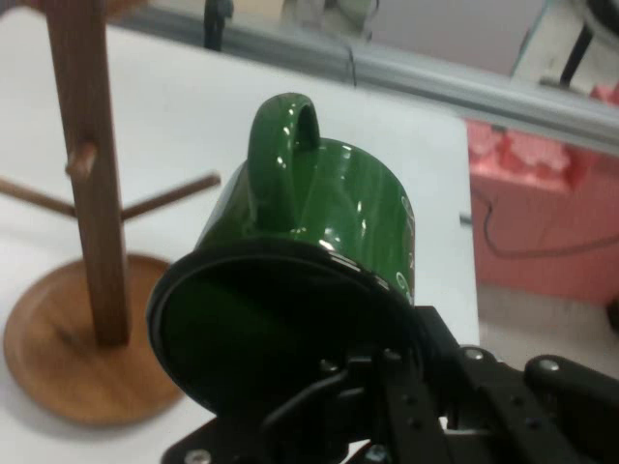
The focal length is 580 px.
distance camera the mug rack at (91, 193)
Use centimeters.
About 32 centimeters.
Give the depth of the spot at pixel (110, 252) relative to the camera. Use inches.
About 14 inches.
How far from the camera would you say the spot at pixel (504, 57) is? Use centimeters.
About 114 centimeters.
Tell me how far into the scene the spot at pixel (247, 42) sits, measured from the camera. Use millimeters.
About 904 millimeters.
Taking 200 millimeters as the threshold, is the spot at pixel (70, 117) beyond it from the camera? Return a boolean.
True
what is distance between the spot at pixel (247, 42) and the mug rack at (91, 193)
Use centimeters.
About 64 centimeters.
